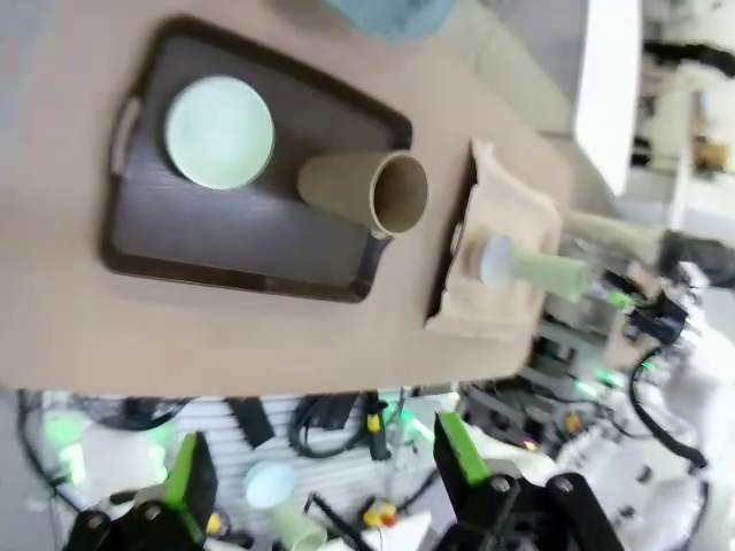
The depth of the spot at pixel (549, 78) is two hundred thirty-six centimetres.
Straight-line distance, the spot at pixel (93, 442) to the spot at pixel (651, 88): four hundred seventy-six centimetres.
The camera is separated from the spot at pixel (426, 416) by one hundred seven centimetres.
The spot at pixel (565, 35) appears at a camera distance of two hundred forty centimetres.
